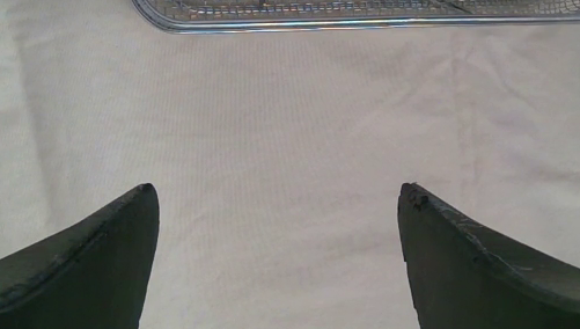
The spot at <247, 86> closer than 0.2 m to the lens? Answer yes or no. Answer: No.
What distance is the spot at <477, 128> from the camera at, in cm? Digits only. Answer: 38.1
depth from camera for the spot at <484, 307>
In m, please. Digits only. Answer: 0.088
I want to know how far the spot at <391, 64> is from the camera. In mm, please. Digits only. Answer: 350
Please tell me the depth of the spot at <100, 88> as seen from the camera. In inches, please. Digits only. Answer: 11.3
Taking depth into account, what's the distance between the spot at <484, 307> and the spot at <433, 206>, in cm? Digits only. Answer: 3.4
